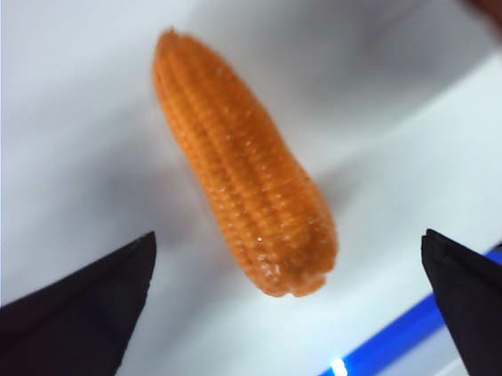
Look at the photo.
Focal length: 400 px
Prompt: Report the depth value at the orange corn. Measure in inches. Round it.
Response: 6

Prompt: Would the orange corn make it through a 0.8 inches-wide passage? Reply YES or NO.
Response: NO

